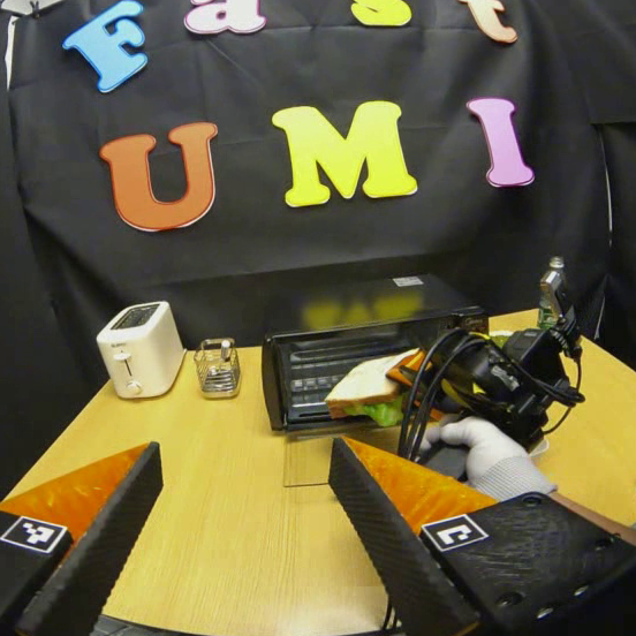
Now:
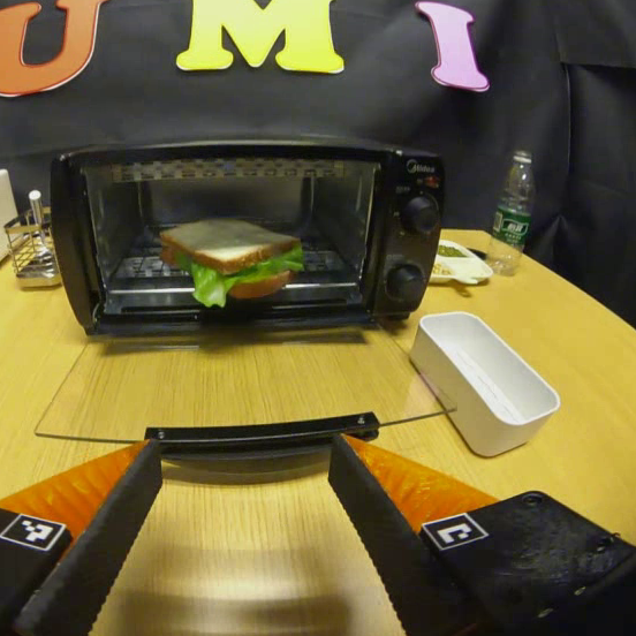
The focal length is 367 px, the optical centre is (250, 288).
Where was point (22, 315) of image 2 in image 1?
[216, 419]
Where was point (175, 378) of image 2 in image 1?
hidden
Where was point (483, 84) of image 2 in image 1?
[529, 177]
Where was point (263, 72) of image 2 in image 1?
[354, 201]
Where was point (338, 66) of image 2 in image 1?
[412, 187]
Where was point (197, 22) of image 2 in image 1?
[295, 158]
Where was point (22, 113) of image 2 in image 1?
[162, 245]
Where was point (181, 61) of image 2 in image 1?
[289, 199]
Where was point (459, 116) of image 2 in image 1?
[513, 209]
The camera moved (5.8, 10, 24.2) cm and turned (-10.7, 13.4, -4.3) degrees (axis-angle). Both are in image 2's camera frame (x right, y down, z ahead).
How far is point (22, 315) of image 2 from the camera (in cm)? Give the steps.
In image 1: (216, 419)
Lens distortion: too large to triangulate
Estimated depth ≈ 39.0 cm
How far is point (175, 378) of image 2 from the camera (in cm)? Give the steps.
In image 1: hidden, so can't triangulate
Estimated depth ≈ 30.6 cm
